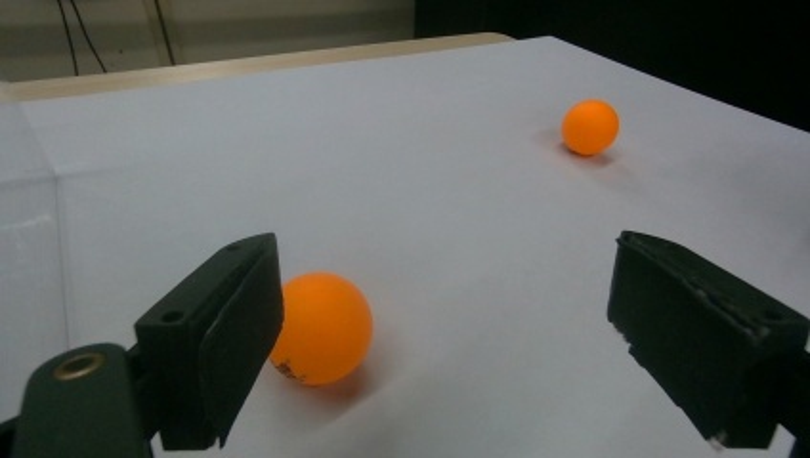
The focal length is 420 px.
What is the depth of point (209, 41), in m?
1.314
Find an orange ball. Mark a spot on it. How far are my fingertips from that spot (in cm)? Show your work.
Where the fingertips would meet: pixel (440, 256), depth ~ 11.4 cm
Orange ball: pixel (319, 352), depth ~ 13.8 cm
Ahead = object depth - fingertip depth = 13.8 - 11.4 = 2.4 cm
Right of the fingertips ~ -3.8 cm
Down from the fingertips ~ 3.3 cm
Distance = sqrt(ahead**2 + right**2 + down**2) = sqrt(2.4**2 + (-3.8)**2 + 3.3**2) = 5.6 cm
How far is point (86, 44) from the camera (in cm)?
114.4
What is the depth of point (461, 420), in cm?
15.2
